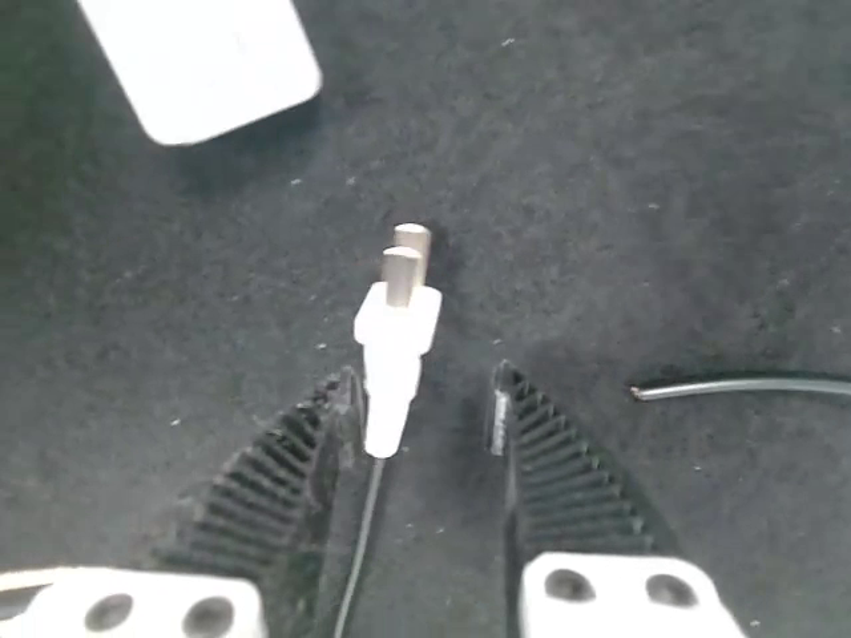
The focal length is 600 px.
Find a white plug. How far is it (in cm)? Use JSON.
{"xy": [396, 334], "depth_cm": 11.4}
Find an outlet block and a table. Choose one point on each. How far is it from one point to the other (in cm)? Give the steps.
Outlet block: pixel (198, 59), depth ≈ 11.3 cm
Table: pixel (665, 160), depth ≈ 12.9 cm
Gap across the image ≈ 9.5 cm
Depth gap = 12.9 − 11.3 = 1.6 cm
Straight-line distance = √(gap across the image² + depth gap²) = √(9.5² + 1.6²) = 9.6 cm
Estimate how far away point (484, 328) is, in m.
0.138
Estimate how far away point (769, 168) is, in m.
0.131
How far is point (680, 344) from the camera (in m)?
0.143
